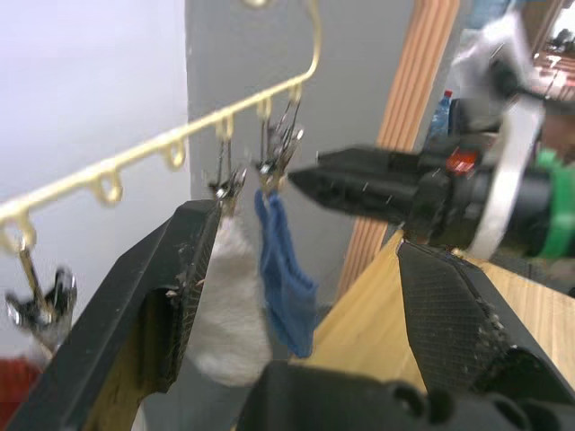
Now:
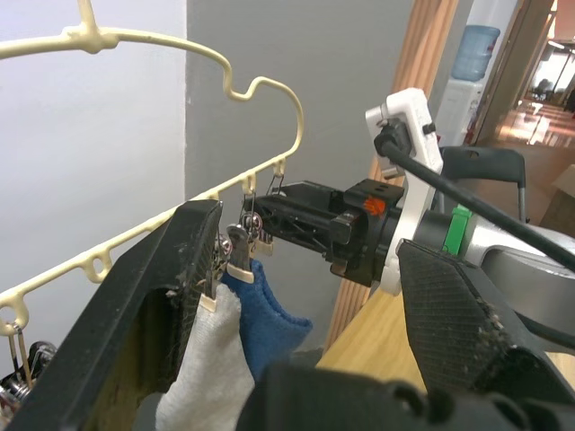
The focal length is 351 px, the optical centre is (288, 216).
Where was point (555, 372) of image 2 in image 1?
on the gripper
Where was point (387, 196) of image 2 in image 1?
moved
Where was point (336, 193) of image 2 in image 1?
moved
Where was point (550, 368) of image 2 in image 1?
on the gripper
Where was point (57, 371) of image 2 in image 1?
on the gripper
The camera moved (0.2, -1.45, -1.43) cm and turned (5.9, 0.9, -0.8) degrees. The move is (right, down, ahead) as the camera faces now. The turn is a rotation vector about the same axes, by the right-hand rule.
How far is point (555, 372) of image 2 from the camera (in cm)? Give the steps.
In image 1: it moves with the camera, so can't triangulate
Estimated depth ≈ 6.1 cm
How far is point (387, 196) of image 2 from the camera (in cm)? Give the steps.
In image 1: it moved, so can't triangulate
Estimated depth ≈ 20.5 cm
